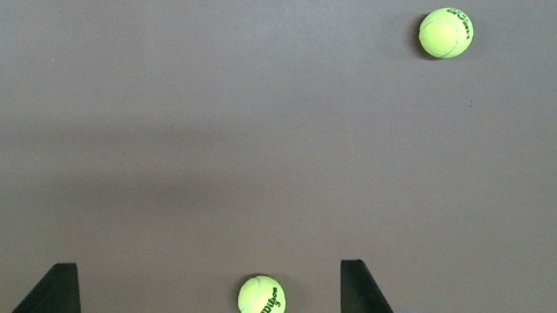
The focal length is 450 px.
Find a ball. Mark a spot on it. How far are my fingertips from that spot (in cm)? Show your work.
Where the fingertips would meet: at (210, 267), depth ≈ 16.4 cm
Ball: at (445, 31), depth ≈ 57.3 cm
Forward = object depth − fingertip depth = 57.3 − 16.4 = 40.9 cm
Right of the fingertips ≈ 27.8 cm
Down from the fingertips ≈ -15.5 cm
Total distance = √(forward² + right² + down²) = √(40.9² + 27.8² + (-15.5)²) = 51.8 cm
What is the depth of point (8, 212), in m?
0.660
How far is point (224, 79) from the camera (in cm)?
63.8
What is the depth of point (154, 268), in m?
0.668
